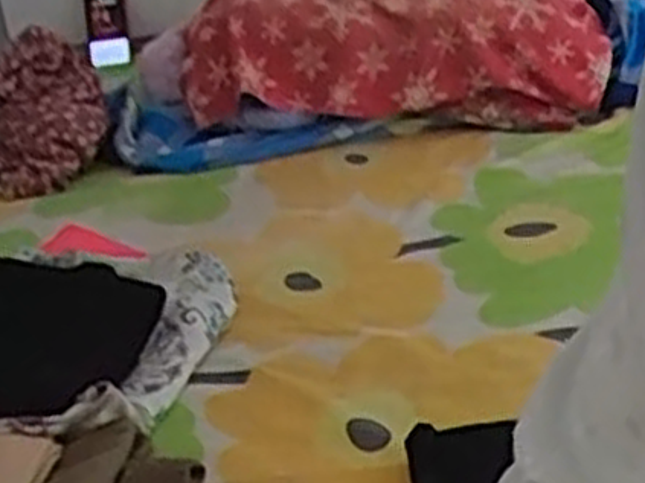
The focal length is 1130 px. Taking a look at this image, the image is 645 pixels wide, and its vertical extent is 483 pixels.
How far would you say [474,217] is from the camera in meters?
1.326

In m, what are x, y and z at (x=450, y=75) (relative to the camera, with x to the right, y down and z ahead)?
(0.173, -0.224, 1.515)

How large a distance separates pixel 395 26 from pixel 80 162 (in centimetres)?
48.5

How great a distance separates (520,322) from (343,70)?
0.568 m

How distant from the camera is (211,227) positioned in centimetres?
137.9

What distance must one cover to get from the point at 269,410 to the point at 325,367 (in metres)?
0.080

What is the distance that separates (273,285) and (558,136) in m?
0.513

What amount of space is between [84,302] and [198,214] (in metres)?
0.315

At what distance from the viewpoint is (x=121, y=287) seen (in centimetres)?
118.8

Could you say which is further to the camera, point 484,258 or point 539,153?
point 539,153

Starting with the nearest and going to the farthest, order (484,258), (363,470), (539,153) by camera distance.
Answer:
(363,470) < (484,258) < (539,153)

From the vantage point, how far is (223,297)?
1176 mm

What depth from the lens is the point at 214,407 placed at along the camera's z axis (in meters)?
1.038

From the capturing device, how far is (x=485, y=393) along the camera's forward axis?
1.010 metres

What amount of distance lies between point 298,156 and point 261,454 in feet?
2.244

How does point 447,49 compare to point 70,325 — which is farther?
point 447,49

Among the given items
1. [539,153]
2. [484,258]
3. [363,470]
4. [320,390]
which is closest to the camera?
[363,470]

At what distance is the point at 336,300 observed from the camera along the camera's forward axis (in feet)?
3.983

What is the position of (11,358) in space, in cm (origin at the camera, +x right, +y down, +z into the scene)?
(-29.0, 11.0, 108.0)

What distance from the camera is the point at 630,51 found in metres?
1.576

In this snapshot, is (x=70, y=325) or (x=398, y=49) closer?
(x=70, y=325)

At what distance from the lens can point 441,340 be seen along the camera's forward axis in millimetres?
1105

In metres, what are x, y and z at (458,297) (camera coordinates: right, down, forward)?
(0.141, 0.059, 1.167)
